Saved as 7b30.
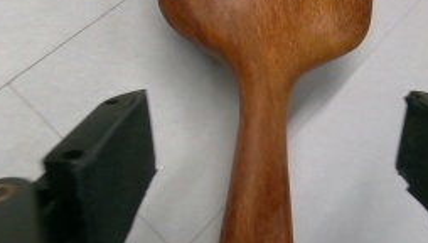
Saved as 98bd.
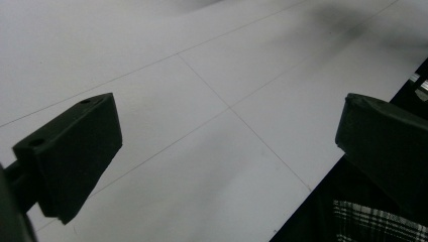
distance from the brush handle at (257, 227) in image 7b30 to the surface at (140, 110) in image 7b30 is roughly 2.0 inches
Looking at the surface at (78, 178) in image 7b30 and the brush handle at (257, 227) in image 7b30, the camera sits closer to the surface at (78, 178) in image 7b30.
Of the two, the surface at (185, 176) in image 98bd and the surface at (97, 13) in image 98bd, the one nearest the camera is the surface at (185, 176) in image 98bd.
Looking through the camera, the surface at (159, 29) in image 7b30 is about 6.5 inches away.
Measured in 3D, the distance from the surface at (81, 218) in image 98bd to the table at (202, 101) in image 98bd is 5.5 inches.
